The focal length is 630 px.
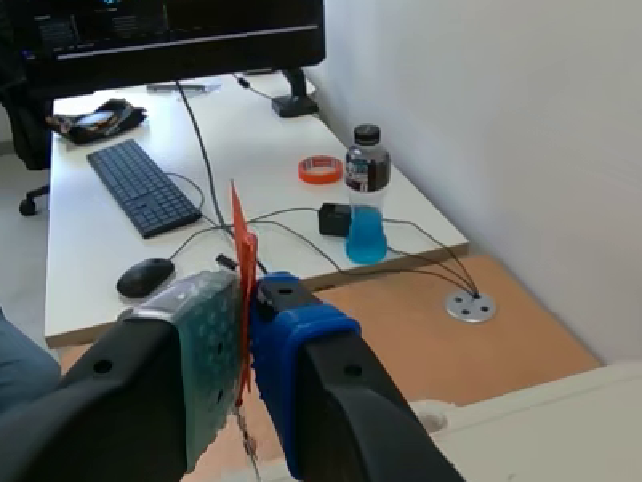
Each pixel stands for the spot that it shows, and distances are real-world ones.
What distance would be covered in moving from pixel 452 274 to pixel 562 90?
33.1cm

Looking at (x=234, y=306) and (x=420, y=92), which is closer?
(x=234, y=306)

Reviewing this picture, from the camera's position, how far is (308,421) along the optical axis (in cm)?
9.8

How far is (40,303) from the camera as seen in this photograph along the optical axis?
81.14 inches

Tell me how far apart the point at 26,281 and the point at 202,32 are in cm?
133.9

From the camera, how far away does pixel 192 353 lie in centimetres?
10.6

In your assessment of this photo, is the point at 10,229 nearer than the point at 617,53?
No

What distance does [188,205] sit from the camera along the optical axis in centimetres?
117.6

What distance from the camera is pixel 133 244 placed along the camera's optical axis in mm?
1102

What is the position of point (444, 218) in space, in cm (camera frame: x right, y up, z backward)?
(21.9, 3.9, -113.1)

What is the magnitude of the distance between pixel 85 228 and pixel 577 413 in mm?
937

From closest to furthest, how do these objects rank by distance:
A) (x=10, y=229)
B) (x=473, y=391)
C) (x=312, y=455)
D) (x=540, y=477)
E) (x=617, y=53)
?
(x=312, y=455)
(x=540, y=477)
(x=617, y=53)
(x=473, y=391)
(x=10, y=229)

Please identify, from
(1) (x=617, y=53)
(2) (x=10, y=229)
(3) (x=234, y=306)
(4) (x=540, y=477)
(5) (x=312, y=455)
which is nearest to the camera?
(5) (x=312, y=455)

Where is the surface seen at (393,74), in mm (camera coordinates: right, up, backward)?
(142, 330, -1274)

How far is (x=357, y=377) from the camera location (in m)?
0.09

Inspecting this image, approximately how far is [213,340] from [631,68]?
71.8 centimetres

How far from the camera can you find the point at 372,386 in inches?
3.43

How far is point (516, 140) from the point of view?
36.41 inches

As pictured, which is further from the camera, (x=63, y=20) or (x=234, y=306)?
(x=63, y=20)

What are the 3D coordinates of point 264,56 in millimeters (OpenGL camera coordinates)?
(-117, 379, -1321)

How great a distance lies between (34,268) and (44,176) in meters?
0.78

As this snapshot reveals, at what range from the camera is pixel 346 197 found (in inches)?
47.31

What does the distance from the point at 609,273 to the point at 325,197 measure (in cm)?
55.8
